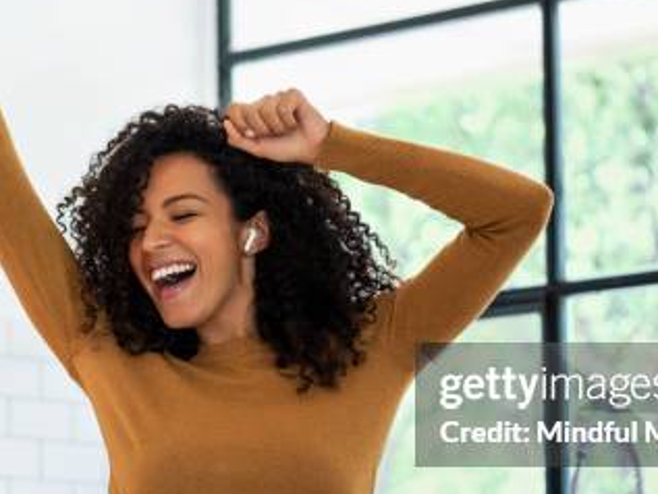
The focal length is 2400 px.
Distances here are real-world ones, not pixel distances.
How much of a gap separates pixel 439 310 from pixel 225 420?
32 cm

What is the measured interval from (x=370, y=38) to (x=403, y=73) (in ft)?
0.44

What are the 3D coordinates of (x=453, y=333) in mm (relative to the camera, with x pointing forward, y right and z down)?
(2788, 145, 100)

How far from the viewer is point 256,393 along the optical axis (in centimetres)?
265

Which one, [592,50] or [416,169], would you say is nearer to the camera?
[416,169]

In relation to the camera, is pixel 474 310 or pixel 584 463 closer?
pixel 474 310

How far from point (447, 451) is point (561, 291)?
496 mm

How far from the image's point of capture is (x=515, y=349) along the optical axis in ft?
17.4

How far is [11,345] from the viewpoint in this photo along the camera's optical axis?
5370 millimetres

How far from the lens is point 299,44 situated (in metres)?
5.84

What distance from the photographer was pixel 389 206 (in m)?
5.65

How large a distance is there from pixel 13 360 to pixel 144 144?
262 centimetres

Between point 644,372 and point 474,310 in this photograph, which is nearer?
point 474,310

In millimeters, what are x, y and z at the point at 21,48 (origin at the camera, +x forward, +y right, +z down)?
(5495, -705, -455)

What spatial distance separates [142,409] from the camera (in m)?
2.62

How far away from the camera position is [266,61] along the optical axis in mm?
5912

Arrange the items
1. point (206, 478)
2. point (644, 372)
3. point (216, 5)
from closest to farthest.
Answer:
point (206, 478) → point (644, 372) → point (216, 5)

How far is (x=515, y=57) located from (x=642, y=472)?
1028 mm

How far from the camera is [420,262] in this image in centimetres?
554

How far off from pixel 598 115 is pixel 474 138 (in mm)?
351

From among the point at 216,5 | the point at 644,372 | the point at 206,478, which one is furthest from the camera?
the point at 216,5

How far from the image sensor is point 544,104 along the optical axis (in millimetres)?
5305

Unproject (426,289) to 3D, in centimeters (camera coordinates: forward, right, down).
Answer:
(278, 11, 5)
